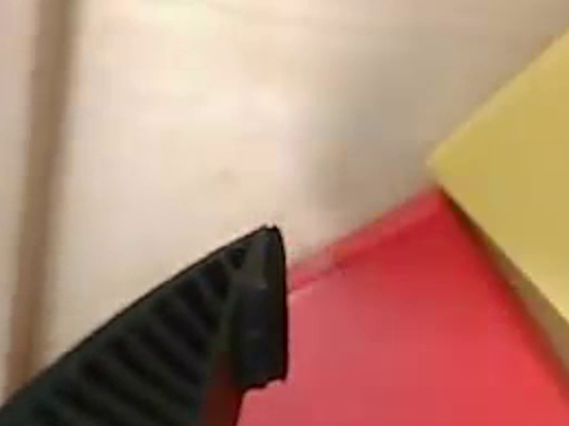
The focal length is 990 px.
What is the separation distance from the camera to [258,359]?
0.115 metres

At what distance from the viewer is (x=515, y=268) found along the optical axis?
0.437 feet

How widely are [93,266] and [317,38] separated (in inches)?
1.88

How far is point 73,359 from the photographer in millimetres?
103

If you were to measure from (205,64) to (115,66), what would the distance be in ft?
0.042

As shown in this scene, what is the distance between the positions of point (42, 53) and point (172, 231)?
0.102 feet

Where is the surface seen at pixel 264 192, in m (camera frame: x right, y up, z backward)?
(-0.003, 0.003, -0.140)

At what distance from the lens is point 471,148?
124 millimetres

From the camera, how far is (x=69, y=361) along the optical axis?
10.2 centimetres

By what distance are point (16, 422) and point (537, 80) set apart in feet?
0.227

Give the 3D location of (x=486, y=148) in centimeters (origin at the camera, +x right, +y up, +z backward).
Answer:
(2.5, 0.8, -12.4)

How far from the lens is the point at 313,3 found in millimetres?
129

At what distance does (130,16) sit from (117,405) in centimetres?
5.7

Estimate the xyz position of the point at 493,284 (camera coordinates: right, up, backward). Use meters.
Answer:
(0.027, -0.009, -0.131)

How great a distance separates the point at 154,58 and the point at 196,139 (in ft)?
0.041

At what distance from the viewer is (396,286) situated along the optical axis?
0.134 meters

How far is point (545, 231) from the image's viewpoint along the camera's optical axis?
125 millimetres

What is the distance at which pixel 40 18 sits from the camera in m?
0.129
